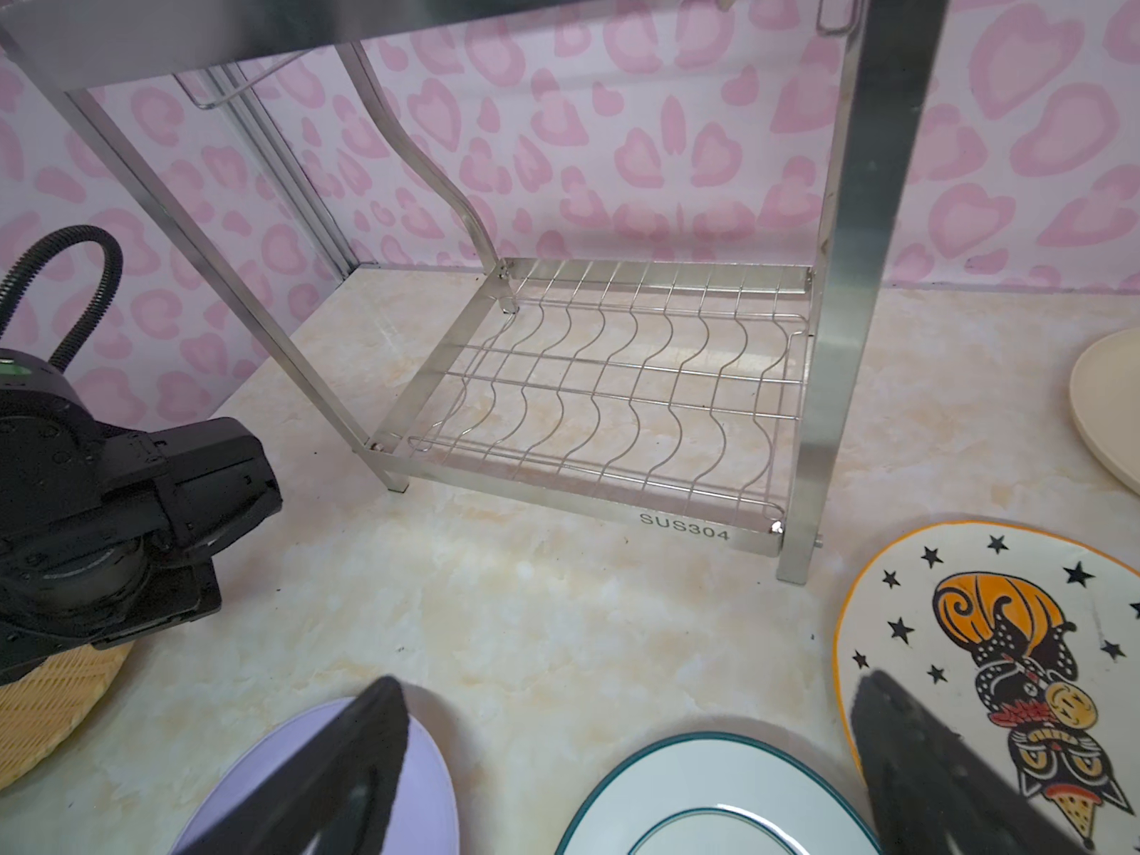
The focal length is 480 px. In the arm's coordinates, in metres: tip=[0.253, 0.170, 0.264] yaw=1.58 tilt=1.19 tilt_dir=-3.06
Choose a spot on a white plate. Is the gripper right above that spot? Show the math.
White plate: pixel (702, 794)
Spot straight below the gripper: (704, 817)
Gap right in the picture ≈ 0.001 m
Gap up in the picture ≈ 0.010 m
Picture right, in the arm's axes = (cos(yaw), sin(yaw)) = (cos(1.58), sin(1.58)) = (-0.009, 1.000)
Picture up, in the arm's axes = (-sin(yaw), cos(yaw)) = (-1.000, -0.009)
Move = gap right × picture right + gap up × picture up = 0.001 × (-0.009, 1.000) + 0.010 × (-1.000, -0.009) = (-0.010, 0.001) m
New position = tip + move = (0.253, 0.170) + (-0.010, 0.001) = (0.243, 0.171) m
Distance to move = √((-0.010)² + 0.001²) = 0.010 m
Lined up (within 0.02 m)? 0.010 < 0.02, so yes
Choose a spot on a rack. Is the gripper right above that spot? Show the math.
Rack: pixel (640, 393)
Spot straight below the gripper: (704, 817)
Gap right in the picture ≈ -0.025 m
Gap up in the picture ≈ 0.331 m
Picture right, in the arm's axes = (cos(yaw), sin(yaw)) = (cos(1.58), sin(1.58)) = (-0.009, 1.000)
Picture up, in the arm's axes = (-sin(yaw), cos(yaw)) = (-1.000, -0.009)
Move = gap right × picture right + gap up × picture up = -0.025 × (-0.009, 1.000) + 0.331 × (-1.000, -0.009) = (-0.331, -0.028) m
New position = tip + move = (0.253, 0.170) + (-0.331, -0.028) = (-0.078, 0.142) m
Distance to move = √((-0.331)² + (-0.028)²) = 0.332 m
Lined up (within 0.02 m)? 0.332 ≥ 0.02, so no
